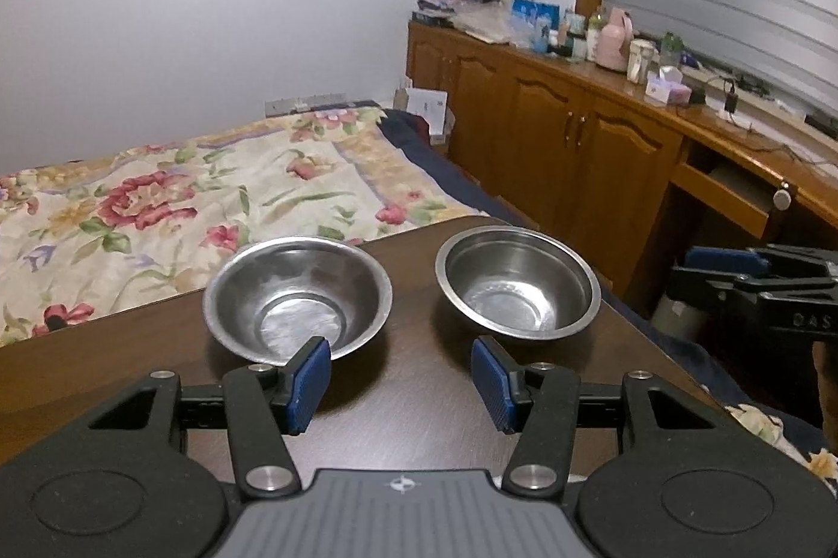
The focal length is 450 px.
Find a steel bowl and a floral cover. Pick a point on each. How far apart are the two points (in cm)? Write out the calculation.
Steel bowl: pixel (285, 291), depth: about 34.4 cm
Floral cover: pixel (85, 240), depth: about 79.9 cm
Gap across the image: about 61.6 cm
Depth gap = 79.9 - 34.4 = 45.5 cm
Straight-line distance = sqrt(gap across the image^2 + depth gap^2) = sqrt(61.6^2 + 45.5^2) = 76.6 cm
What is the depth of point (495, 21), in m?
1.766
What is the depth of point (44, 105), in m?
1.390
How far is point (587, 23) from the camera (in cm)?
157.8
